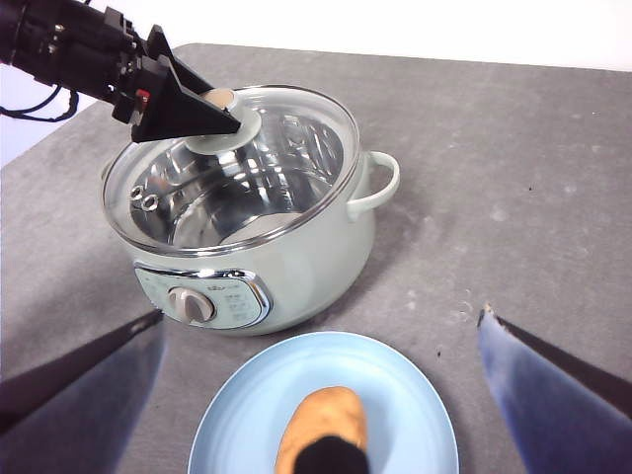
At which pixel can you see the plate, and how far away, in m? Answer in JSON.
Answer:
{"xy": [415, 416], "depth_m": 0.355}

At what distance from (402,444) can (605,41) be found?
60.5 cm

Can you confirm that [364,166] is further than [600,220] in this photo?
No

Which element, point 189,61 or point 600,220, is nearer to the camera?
point 600,220

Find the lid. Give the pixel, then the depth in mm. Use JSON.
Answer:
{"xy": [287, 159], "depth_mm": 502}

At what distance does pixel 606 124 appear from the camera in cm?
56.1

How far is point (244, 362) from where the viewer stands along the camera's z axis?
1.376 ft

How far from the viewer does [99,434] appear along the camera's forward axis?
0.09 m

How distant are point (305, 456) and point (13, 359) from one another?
355 mm

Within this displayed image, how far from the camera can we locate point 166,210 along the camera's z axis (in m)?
0.44

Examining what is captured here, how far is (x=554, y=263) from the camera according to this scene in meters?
0.44

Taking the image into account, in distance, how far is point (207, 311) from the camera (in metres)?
0.37

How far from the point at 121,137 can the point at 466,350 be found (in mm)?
642

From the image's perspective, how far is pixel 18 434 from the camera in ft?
0.23

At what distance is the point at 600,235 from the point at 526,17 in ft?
1.20

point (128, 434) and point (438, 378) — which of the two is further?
point (438, 378)

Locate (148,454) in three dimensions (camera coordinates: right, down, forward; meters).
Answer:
(-0.147, 0.184, 0.375)

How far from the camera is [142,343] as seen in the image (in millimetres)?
109

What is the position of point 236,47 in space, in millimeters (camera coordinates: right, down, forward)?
(-184, -395, 939)
